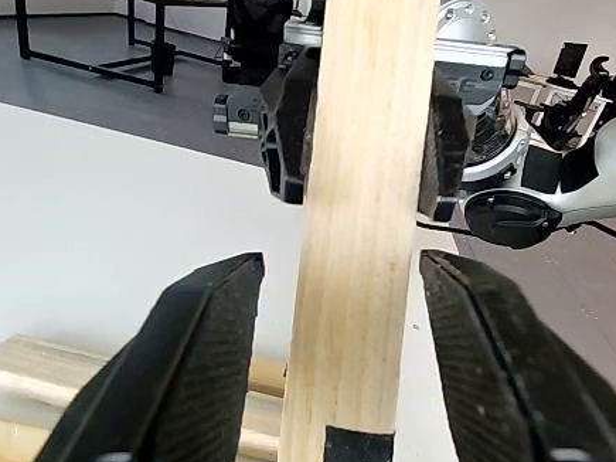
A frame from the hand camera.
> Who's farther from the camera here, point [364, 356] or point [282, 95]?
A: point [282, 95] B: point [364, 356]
A
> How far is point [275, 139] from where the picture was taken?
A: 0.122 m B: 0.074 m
A
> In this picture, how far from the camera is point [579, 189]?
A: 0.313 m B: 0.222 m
A
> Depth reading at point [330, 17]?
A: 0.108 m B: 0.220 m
A
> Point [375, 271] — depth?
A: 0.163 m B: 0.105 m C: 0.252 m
B
